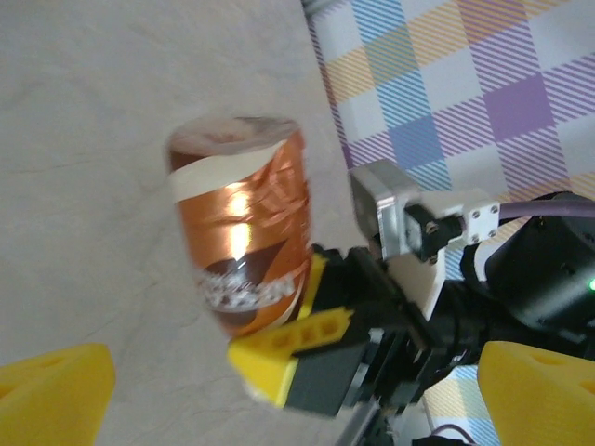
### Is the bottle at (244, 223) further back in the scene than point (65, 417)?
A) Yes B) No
A) Yes

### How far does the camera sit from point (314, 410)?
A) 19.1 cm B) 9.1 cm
A) 19.1 cm

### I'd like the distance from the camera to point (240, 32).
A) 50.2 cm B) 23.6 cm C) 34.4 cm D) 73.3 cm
A) 50.2 cm

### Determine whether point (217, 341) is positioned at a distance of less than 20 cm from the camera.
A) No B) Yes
A) No

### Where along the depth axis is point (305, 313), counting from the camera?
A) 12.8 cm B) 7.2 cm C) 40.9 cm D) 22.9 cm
D) 22.9 cm

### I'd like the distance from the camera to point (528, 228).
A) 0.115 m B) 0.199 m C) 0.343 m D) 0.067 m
B) 0.199 m

